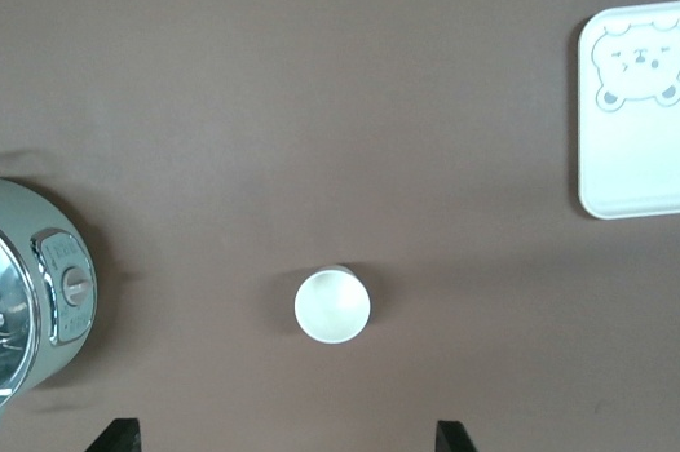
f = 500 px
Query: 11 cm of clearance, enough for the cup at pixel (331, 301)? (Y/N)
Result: Y.
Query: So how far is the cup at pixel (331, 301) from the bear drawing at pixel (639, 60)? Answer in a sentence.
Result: I get 42.1 cm.
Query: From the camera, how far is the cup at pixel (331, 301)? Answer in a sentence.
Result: The depth is 50.8 cm.
